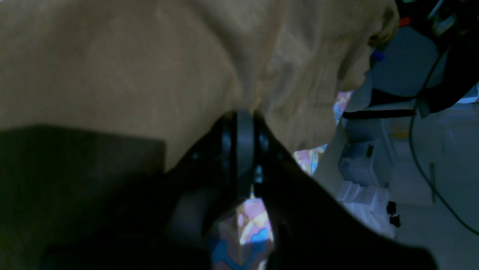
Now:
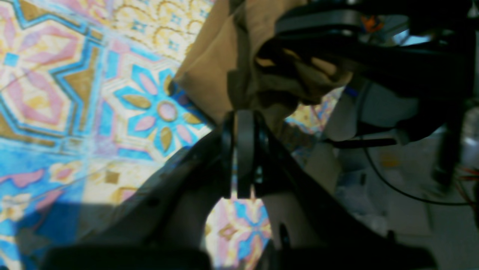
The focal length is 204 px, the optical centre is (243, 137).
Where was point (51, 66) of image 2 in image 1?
out of view
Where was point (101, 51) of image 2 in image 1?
out of view
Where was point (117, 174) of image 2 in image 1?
out of view
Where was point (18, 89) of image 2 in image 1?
out of view
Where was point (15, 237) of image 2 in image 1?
out of view
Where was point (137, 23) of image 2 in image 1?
out of view
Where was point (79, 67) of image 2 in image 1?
out of view
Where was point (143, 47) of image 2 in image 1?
out of view
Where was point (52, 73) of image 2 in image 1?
out of view
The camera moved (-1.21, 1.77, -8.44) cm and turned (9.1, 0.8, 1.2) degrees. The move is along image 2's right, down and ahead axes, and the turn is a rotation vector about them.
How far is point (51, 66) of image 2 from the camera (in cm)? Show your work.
In image 1: out of view, so can't triangulate
Estimated depth ≈ 11.9 cm
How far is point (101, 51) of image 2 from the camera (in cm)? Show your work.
In image 1: out of view, so can't triangulate
Estimated depth ≈ 14.1 cm
